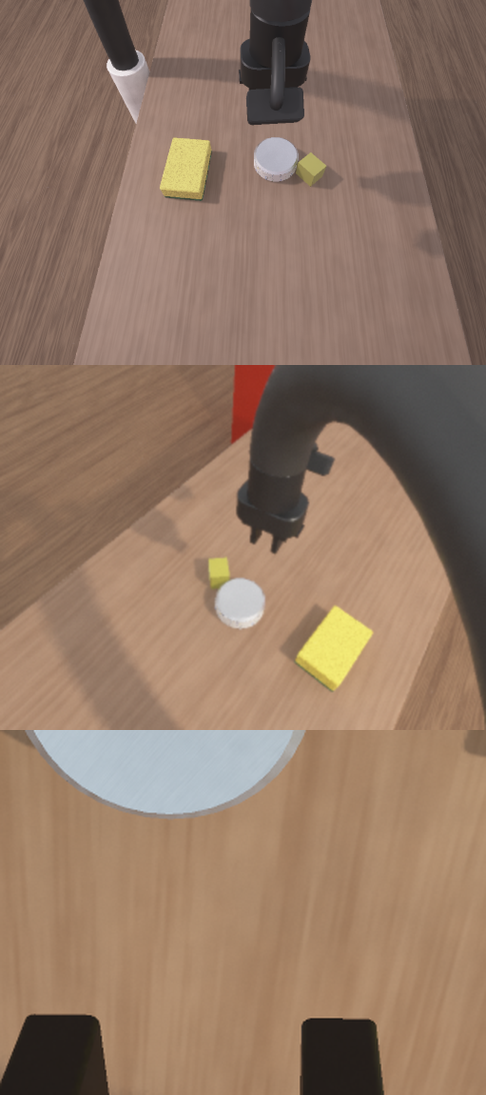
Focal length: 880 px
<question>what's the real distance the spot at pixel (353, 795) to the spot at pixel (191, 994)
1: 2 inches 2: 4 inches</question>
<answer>2</answer>
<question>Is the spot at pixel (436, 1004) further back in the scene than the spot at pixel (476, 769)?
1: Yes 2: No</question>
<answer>1</answer>
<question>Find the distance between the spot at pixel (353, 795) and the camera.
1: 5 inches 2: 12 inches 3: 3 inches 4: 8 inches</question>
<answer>2</answer>
